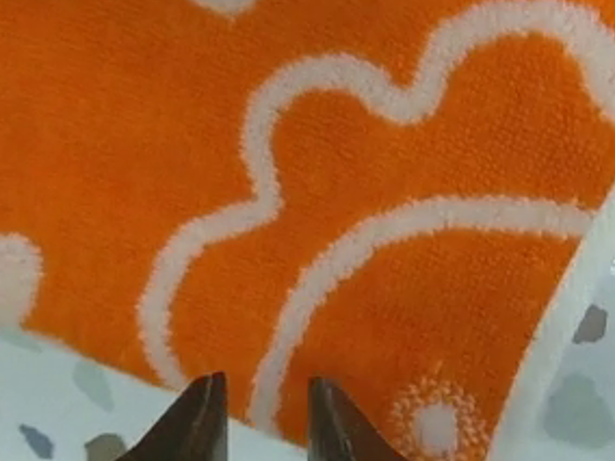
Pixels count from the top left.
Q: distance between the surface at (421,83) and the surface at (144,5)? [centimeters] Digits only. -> 5.3
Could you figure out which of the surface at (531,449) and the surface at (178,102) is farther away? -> surface at (531,449)
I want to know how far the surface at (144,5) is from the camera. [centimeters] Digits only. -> 16.0
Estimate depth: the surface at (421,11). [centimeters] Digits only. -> 15.0
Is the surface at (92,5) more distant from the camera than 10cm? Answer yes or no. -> yes
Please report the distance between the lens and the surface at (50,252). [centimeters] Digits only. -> 17.6
